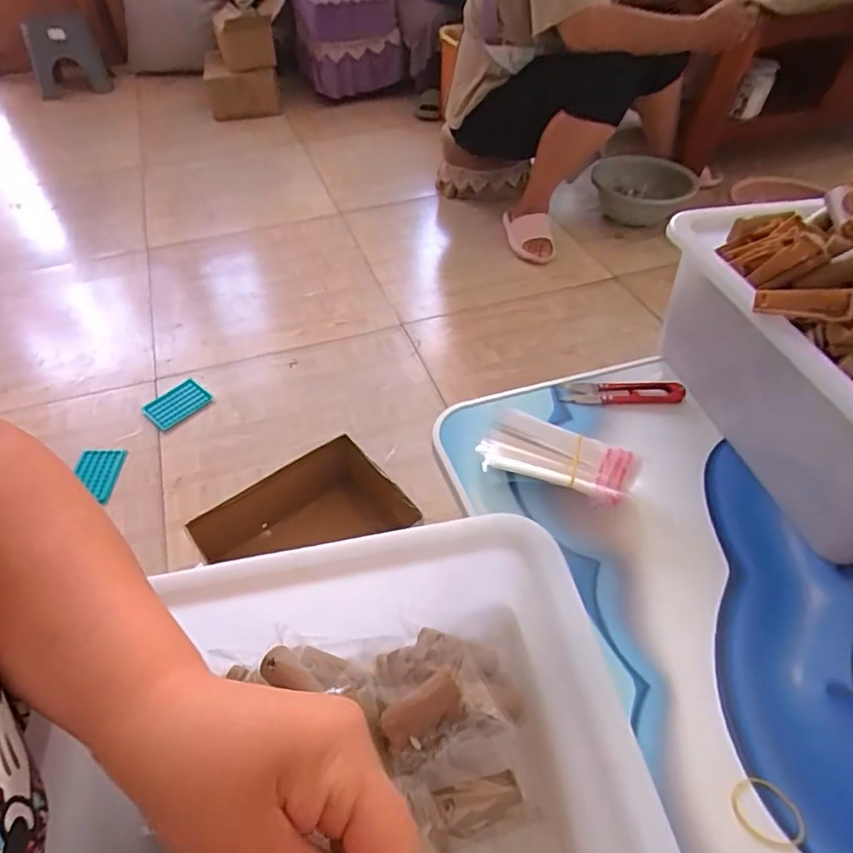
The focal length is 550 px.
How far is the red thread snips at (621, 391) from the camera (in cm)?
47.1
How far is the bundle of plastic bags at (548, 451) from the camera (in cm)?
41.1
